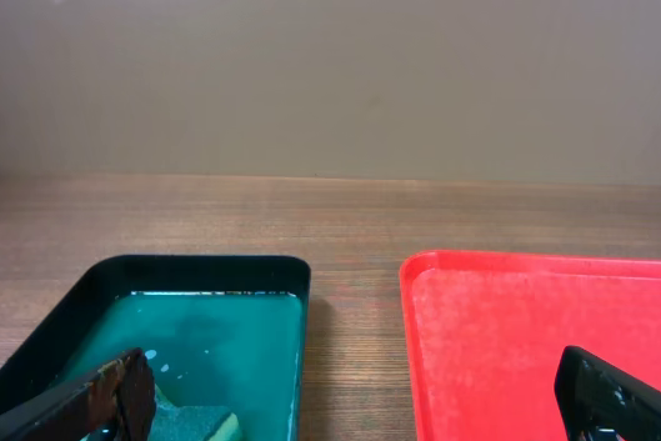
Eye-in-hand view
Question: The gripper needs to line up with the green sponge; what side-to-side move does that take (mm)? No need to be exact. Write numbers in words.
Answer: Ninety-two millimetres left

Question: The gripper needs to line up with the red tray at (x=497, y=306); what side-to-side move does that take (mm)? No need to be exact. Write numbers in words.
Answer: One hundred thirty-one millimetres right

Question: Does pointing the jaws straight at the green sponge require an upward or a downward shift in the gripper camera image?
Answer: Down

